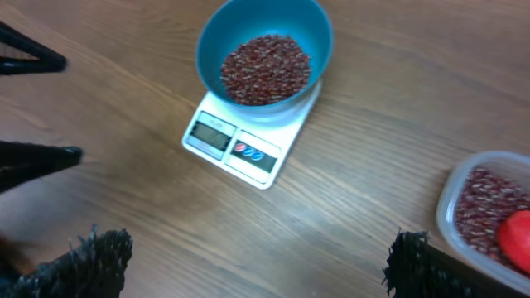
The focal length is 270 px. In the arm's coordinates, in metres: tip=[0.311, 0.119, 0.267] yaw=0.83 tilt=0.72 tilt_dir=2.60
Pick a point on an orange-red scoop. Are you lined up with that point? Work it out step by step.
Orange-red scoop: at (517, 241)
Going straight down, the gripper lands at: (297, 229)
Gap right in the image ≈ 0.225 m
Gap up in the image ≈ -0.007 m
Image right, in the arm's axes = (cos(yaw), sin(yaw)) = (cos(0.83), sin(0.83)) = (0.675, 0.738)
Image up, in the arm's axes = (-sin(yaw), cos(yaw)) = (-0.738, 0.675)
Move = gap right × image right + gap up × image up = 0.225 × (0.675, 0.738) + (-0.007) × (-0.738, 0.675) = (0.157, 0.161) m
Target = tip + move = (0.311, 0.119) + (0.157, 0.161) = (0.468, 0.280) m
Distance to move = √(0.157² + 0.161²) = 0.225 m
Lined up (within 0.02 m)? 0.225 ≥ 0.02, so no
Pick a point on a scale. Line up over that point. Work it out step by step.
Scale: at (249, 149)
Going straight down, the gripper lands at: (297, 229)
Gap right in the image ≈ -0.064 m
Gap up in the image ≈ 0.108 m
Image right, in the arm's axes = (cos(yaw), sin(yaw)) = (cos(0.83), sin(0.83)) = (0.675, 0.738)
Image up, in the arm's axes = (-sin(yaw), cos(yaw)) = (-0.738, 0.675)
Move = gap right × image right + gap up × image up = -0.064 × (0.675, 0.738) + 0.108 × (-0.738, 0.675) = (-0.123, 0.026) m
Target = tip + move = (0.311, 0.119) + (-0.123, 0.026) = (0.188, 0.145) m
Distance to move = √((-0.123)² + 0.026²) = 0.126 m
Lined up to begin with (within 0.02 m)? 0.126 ≥ 0.02, so no
